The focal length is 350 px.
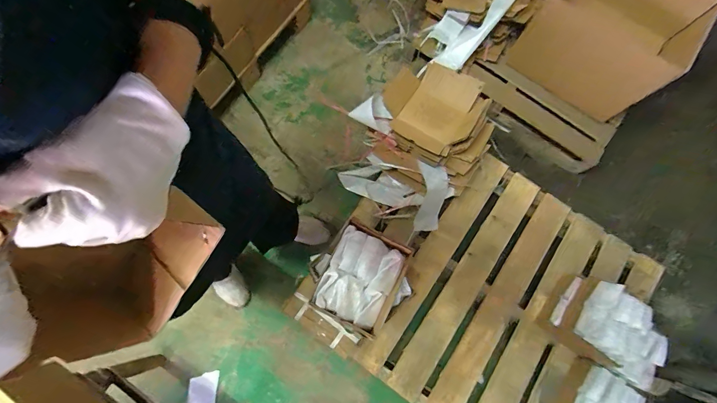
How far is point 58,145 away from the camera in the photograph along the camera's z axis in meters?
0.219

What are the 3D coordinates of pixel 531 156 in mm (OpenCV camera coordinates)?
(727, -190, 1481)

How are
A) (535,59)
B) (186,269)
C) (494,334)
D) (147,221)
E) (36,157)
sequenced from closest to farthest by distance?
(36,157) < (147,221) < (186,269) < (494,334) < (535,59)

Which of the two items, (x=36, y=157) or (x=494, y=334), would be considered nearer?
(x=36, y=157)

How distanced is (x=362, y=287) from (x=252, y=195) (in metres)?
0.524

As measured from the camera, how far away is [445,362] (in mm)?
1130

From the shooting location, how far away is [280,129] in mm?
1357

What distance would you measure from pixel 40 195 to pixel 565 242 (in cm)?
140.4

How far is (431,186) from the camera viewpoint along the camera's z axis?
3.786 ft

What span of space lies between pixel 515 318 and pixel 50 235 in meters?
1.253

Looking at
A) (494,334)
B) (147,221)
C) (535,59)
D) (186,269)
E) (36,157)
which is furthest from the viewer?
(535,59)

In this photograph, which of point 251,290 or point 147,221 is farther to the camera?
point 251,290

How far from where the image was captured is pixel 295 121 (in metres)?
1.377

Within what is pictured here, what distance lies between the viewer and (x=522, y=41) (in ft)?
4.233

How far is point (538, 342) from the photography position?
112.9 centimetres

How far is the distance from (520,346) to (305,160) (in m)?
0.984

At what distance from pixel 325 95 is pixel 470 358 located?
1083 millimetres

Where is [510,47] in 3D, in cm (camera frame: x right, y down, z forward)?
(56.6, -57.3, 131.1)

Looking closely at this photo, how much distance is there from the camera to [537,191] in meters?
1.259

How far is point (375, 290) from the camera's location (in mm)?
693

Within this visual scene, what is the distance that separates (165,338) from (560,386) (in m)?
1.260

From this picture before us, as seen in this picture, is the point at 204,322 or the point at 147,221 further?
the point at 204,322

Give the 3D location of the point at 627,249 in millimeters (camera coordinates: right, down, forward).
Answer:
(942, 169, 1238)
